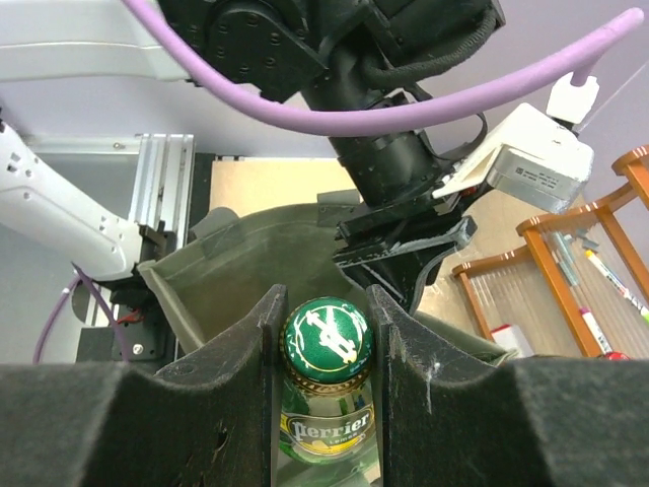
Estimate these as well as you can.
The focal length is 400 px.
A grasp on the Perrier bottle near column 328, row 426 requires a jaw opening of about 2 cm.
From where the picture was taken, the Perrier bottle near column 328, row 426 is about 11 cm away.
